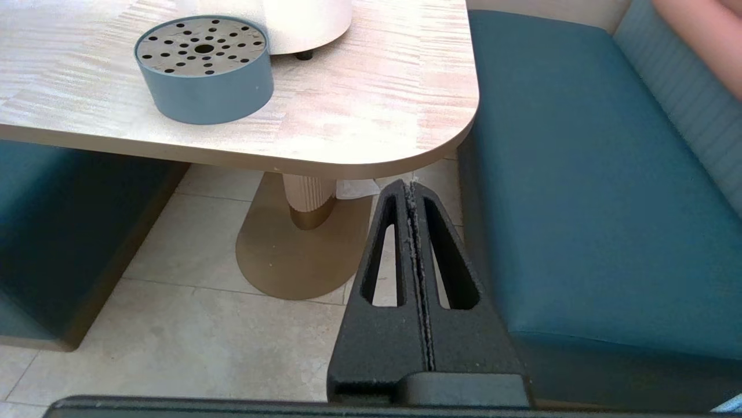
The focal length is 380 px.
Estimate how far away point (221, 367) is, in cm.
92.4
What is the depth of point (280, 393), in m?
0.893
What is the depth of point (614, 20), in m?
1.268
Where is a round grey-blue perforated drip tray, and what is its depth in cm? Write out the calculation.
Pixel: (202, 53)
Edges: (145, 79), (269, 60)
Span in the image = sqrt((269 - 145)^2 + (79 - 60)^2) = 125 px
Actual span: about 11.2 cm
Distance = focal length * actual span / span in the image = 380 * 11.2 / 125 = 34.0 cm
